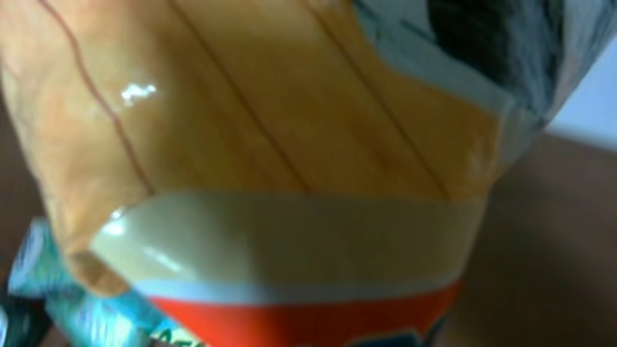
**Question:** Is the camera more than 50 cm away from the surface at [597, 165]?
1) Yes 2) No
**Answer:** 2) No

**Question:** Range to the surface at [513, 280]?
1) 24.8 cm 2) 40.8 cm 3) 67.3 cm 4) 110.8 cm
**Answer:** 1) 24.8 cm

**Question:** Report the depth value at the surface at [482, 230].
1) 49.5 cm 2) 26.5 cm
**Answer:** 2) 26.5 cm

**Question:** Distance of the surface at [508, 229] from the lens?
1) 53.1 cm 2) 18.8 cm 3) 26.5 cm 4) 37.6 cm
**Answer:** 3) 26.5 cm

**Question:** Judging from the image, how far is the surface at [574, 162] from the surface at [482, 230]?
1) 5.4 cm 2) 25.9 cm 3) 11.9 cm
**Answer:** 3) 11.9 cm

